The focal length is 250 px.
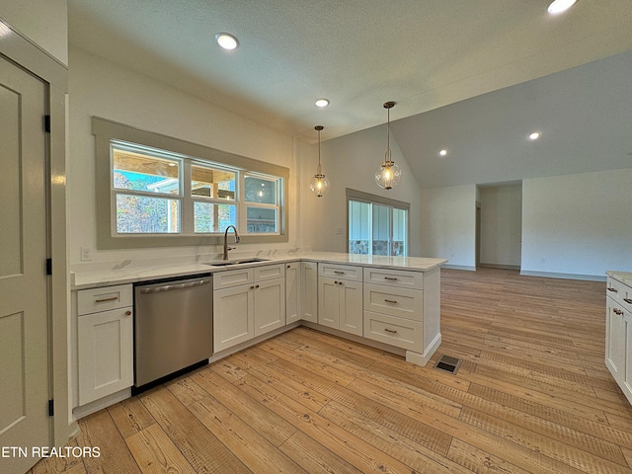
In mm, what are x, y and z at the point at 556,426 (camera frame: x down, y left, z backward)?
(1203, -1530, -1587)

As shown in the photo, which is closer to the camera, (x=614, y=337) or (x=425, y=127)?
(x=614, y=337)

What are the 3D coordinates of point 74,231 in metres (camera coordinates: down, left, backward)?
(-0.04, 1.95, -2.01)

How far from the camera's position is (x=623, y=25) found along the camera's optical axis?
68.8 inches

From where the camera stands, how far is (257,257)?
131 inches

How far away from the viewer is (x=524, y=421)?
1634 mm

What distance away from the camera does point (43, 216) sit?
1411mm

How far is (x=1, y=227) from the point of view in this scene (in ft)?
4.03

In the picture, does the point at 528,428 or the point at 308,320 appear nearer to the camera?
the point at 528,428

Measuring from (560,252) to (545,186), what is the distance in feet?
5.80

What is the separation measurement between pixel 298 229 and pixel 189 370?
7.74 feet

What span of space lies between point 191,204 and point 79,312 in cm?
146

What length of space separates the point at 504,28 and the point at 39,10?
9.63 feet

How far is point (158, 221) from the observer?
101 inches

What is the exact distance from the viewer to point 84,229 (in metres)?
2.06

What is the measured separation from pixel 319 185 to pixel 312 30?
1.76m

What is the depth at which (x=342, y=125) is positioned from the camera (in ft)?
11.6

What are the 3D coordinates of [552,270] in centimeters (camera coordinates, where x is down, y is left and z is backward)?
(87, -621, -655)

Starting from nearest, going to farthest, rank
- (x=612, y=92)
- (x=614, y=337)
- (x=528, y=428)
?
(x=528, y=428) → (x=614, y=337) → (x=612, y=92)

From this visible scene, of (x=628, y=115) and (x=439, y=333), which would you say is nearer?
(x=439, y=333)

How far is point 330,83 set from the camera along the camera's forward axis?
251 cm

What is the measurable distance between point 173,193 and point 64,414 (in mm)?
1955

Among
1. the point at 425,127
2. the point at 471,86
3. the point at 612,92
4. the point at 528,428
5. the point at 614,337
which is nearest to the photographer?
the point at 528,428
